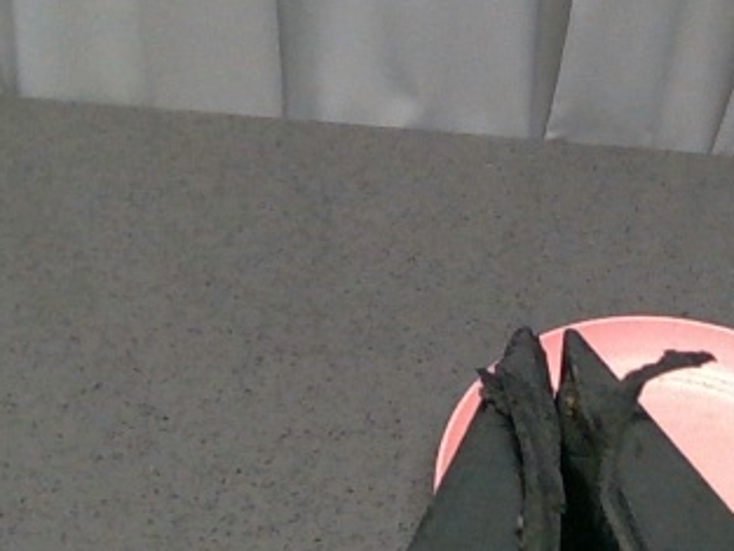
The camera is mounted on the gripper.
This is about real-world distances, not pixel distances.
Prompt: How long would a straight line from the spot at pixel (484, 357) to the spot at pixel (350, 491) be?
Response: 11cm

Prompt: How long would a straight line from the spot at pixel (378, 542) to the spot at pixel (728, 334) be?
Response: 21cm

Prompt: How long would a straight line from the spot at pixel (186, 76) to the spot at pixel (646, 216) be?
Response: 35cm

